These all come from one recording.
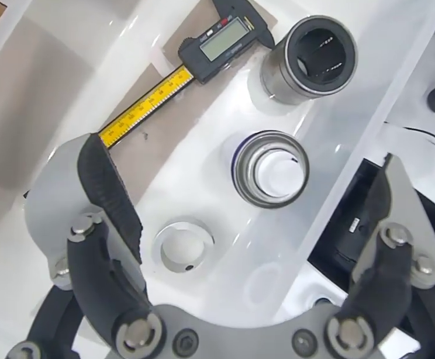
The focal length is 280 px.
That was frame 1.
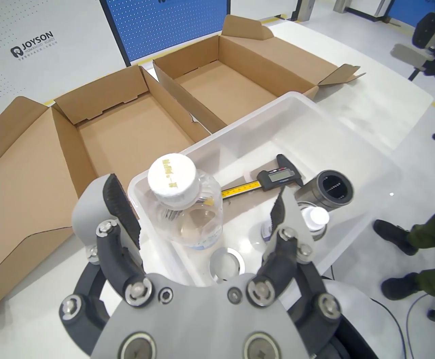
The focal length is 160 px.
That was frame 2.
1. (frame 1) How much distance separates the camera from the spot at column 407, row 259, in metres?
The depth is 0.078m.
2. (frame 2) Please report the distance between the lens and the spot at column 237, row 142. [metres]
0.267m.
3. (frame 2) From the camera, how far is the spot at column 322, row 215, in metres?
Roughly 0.148m from the viewpoint.
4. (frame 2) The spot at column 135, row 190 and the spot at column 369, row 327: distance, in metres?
That's roughly 0.823m.
